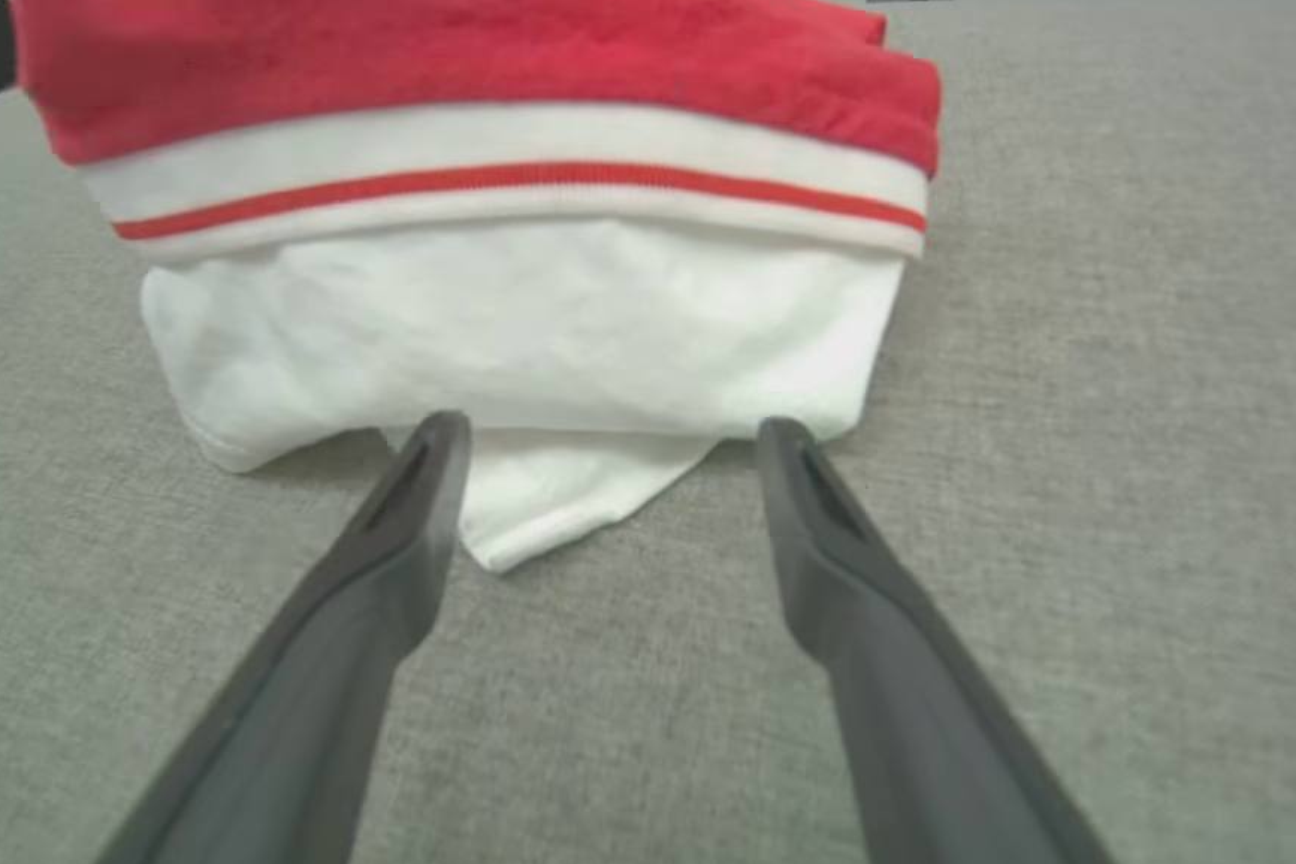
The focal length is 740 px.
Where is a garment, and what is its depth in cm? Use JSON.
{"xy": [503, 163], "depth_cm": 11.6}
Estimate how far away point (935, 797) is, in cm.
6.0
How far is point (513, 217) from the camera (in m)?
0.12
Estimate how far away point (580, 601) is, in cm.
12.6
